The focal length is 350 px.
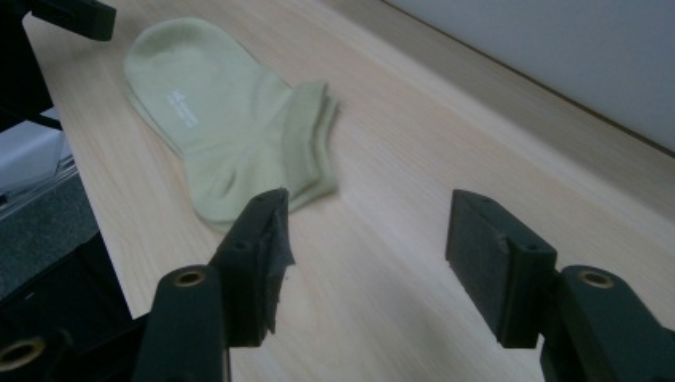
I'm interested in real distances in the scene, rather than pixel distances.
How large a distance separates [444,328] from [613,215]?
90mm

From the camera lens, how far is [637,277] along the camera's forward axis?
0.440 feet

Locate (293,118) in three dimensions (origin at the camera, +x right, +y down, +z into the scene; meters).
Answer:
(-0.026, -0.043, 0.207)

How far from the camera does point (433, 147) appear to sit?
0.600 feet

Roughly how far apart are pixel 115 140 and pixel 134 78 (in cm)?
6.0

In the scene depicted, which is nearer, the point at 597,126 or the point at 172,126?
the point at 597,126

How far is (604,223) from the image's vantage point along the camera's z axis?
0.147 meters

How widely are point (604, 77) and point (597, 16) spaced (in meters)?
0.028

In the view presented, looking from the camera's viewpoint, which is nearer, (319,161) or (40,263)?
(319,161)

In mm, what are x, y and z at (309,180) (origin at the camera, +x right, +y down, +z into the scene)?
(-14, -5, 184)

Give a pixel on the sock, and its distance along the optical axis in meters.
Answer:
[230,120], 0.219 meters

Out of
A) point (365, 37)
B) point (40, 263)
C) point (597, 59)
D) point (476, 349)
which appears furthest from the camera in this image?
point (40, 263)

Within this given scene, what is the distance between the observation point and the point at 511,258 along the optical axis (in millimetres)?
71

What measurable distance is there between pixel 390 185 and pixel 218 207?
91 millimetres

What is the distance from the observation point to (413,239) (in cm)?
15.7

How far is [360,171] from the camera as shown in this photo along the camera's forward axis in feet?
0.598

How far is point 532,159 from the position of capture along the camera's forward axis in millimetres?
169

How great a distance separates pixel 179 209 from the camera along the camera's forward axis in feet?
0.615
